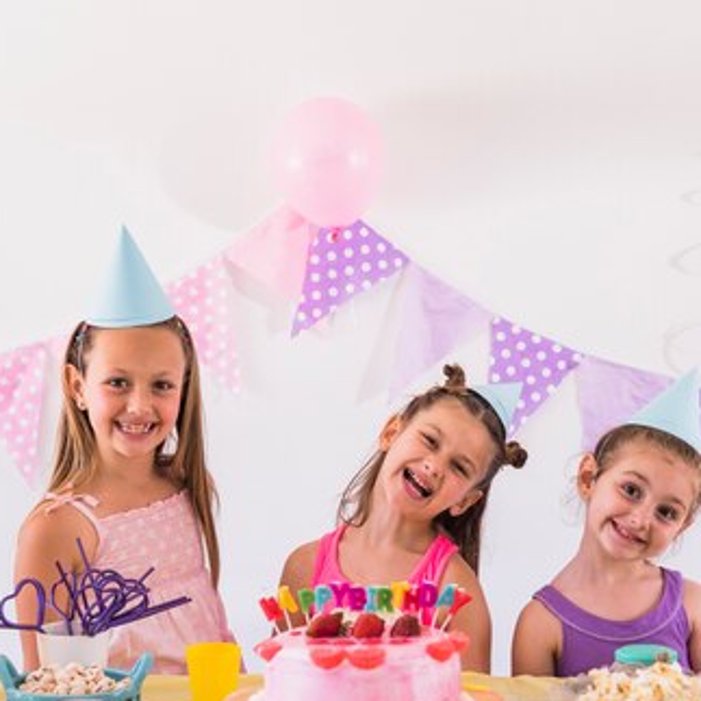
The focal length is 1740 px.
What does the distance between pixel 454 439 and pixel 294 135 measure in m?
0.73

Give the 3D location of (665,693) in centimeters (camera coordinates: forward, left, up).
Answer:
(149, -27, -29)

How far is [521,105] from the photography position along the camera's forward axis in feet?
10.7

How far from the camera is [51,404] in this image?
10.8ft

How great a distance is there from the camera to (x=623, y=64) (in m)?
3.26

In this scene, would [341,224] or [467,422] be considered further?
[341,224]

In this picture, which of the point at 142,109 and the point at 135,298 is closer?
the point at 135,298

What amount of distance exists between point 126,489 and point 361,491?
14.5 inches

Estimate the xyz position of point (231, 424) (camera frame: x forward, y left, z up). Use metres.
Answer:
(3.30, 0.22, -0.14)

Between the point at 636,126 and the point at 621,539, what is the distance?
99 cm

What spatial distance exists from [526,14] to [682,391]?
38.2 inches

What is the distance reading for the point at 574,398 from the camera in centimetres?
328

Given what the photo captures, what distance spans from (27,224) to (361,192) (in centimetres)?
65

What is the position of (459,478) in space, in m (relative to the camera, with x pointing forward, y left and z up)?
(2.64, -0.16, -0.19)

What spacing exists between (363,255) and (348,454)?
379mm

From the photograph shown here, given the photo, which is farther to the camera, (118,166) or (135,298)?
(118,166)

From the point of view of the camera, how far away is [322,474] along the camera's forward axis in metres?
3.30

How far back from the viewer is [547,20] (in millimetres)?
3251

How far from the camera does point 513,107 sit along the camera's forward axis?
3.27 m

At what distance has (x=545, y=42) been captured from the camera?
10.7 ft

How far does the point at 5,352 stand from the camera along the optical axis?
3.28 m
